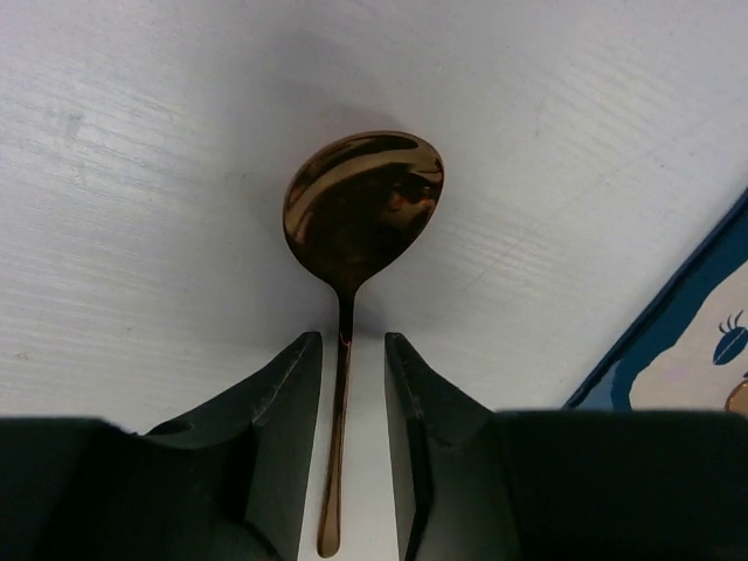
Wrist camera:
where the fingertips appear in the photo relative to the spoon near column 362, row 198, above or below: below
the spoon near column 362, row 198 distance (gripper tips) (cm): 5
